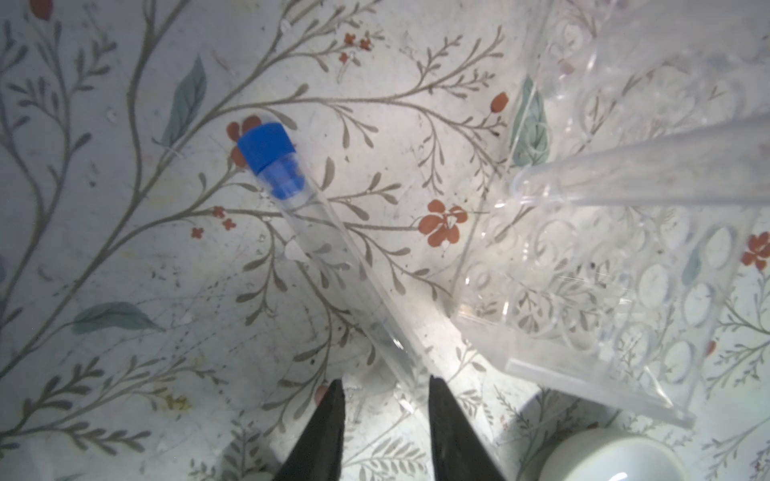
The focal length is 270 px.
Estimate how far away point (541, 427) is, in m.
0.123
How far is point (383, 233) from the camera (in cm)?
10.4
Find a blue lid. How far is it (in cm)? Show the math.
Pixel: (266, 147)
Edge pixels: (244, 157), (286, 134)
Span in the image = √((286 − 244)² + (157 − 134)²) = 48 px
Actual span ≈ 1.5 cm
Depth = focal length × actual span ÷ span in the image = 270 × 1.5 ÷ 48 = 8.4 cm
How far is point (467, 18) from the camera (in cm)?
10.1
